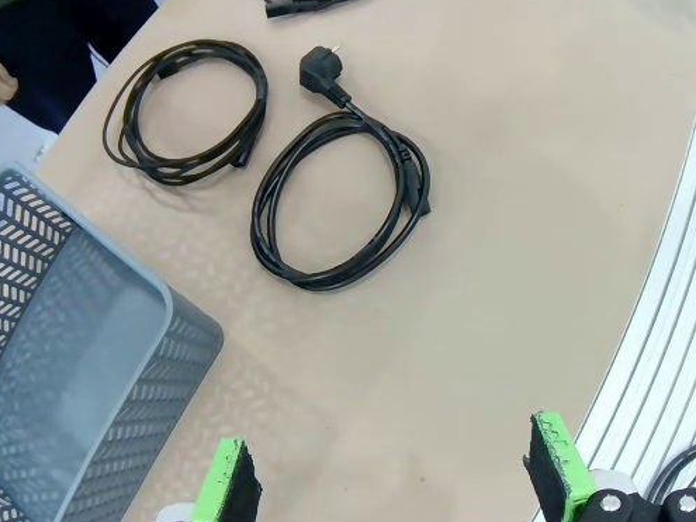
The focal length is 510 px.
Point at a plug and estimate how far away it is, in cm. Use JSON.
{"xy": [322, 66], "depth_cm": 43.5}
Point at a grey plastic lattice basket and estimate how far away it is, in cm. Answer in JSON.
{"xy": [78, 359], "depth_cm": 40.5}
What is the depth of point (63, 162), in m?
0.46
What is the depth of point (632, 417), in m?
0.54
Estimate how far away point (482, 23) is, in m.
0.48
